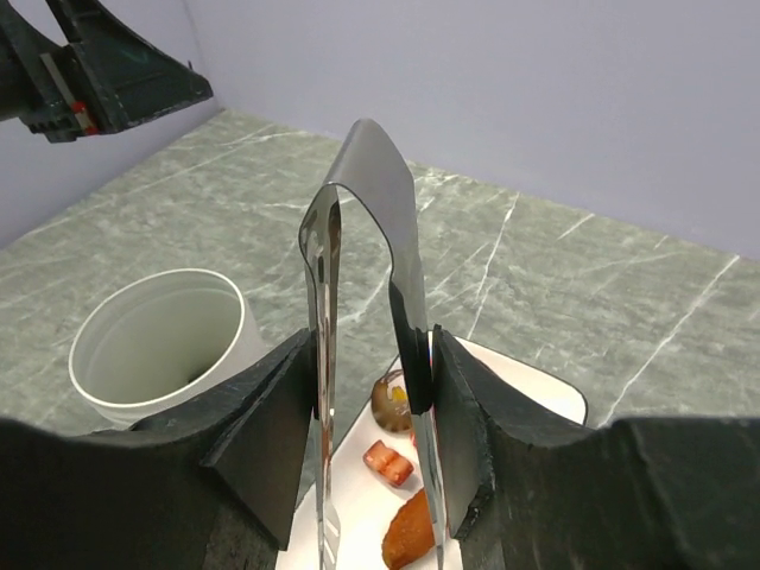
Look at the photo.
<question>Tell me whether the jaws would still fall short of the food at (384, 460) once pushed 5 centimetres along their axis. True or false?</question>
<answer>false</answer>
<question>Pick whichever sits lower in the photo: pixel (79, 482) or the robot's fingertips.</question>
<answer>pixel (79, 482)</answer>
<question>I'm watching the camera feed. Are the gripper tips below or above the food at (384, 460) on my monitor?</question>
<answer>above</answer>
